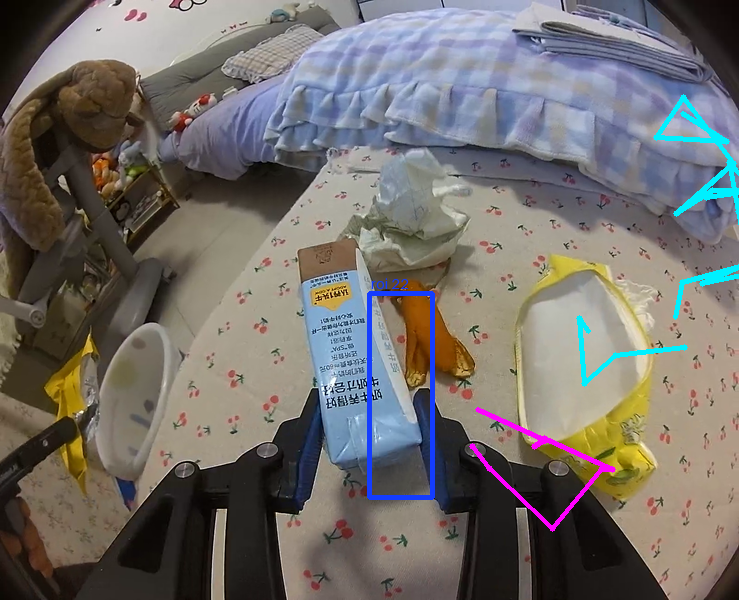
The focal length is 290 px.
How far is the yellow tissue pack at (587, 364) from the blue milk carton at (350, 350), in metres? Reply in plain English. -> roughly 0.103 meters
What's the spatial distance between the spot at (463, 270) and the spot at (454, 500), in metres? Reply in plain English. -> About 0.161 meters apart.
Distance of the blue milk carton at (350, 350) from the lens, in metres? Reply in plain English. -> Estimated at 0.113 meters.
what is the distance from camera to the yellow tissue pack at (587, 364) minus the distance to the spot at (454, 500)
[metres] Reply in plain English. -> 0.035 meters.
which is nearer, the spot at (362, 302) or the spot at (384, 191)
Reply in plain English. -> Going with the spot at (362, 302).
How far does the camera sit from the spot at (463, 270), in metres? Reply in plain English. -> Depth: 0.192 meters.
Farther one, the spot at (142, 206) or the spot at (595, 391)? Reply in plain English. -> The spot at (142, 206) is farther.
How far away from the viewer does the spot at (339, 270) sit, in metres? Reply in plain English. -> Estimated at 0.138 meters.
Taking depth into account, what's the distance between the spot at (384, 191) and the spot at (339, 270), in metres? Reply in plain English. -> Around 0.062 meters, point to point.
